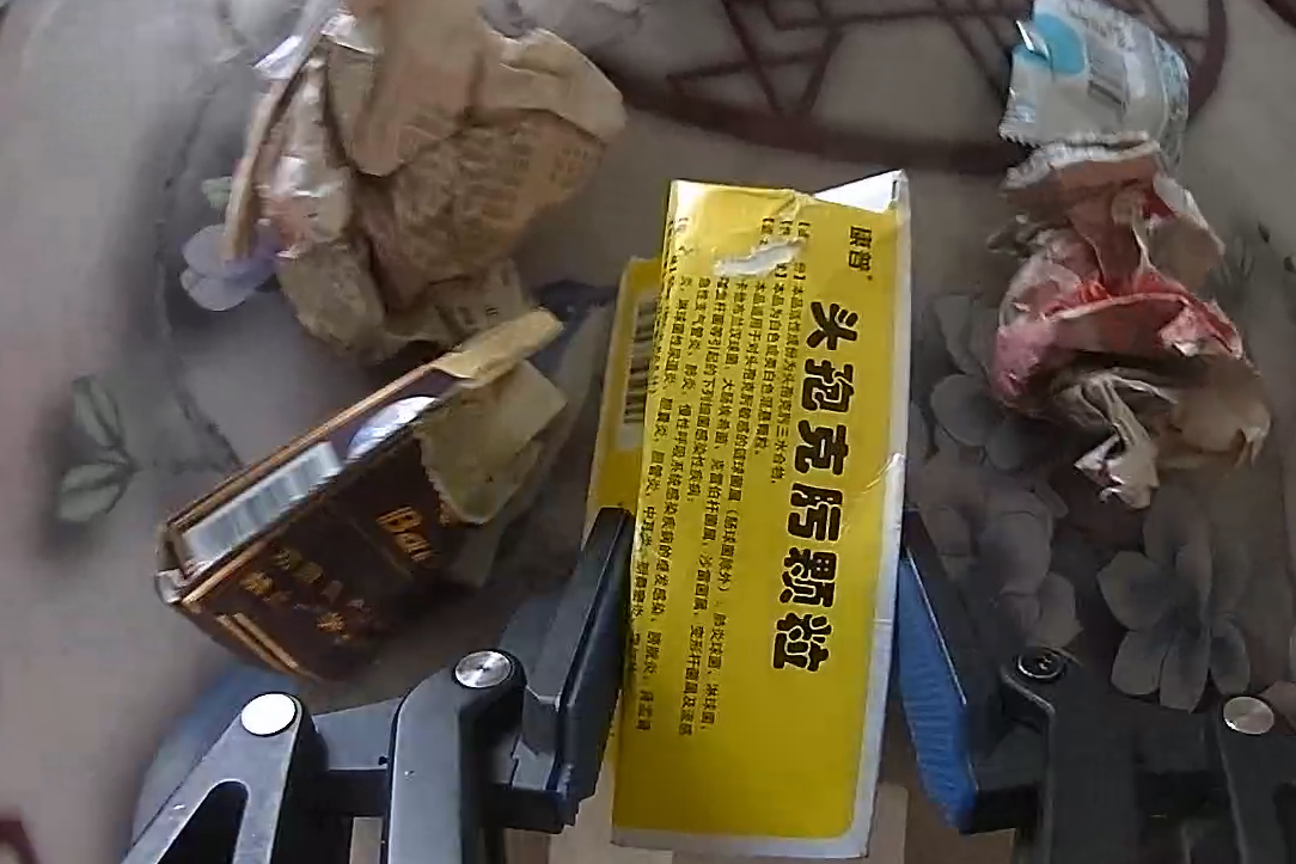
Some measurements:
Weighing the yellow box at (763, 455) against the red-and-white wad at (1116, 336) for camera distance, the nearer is the yellow box.
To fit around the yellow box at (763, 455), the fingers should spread 0.039 m.
